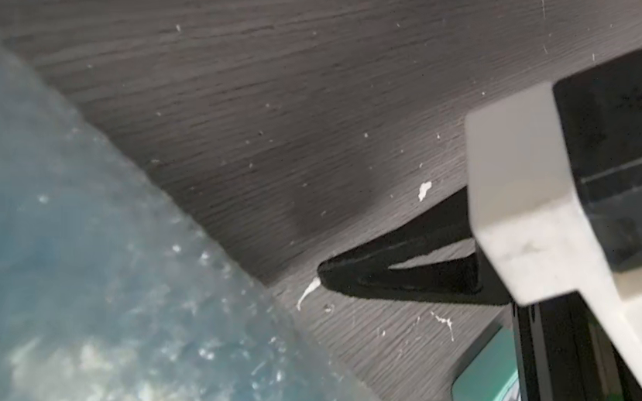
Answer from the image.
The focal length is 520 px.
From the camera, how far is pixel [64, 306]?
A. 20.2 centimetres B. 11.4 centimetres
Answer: B
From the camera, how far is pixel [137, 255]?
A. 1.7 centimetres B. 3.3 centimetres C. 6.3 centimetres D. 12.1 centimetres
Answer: D
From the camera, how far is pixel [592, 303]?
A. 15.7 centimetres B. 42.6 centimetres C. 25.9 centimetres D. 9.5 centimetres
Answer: D
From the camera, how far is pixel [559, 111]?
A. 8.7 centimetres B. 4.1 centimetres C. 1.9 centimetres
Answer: A
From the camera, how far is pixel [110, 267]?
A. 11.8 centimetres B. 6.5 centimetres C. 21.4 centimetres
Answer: A
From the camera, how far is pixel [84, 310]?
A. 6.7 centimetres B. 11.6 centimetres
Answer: B
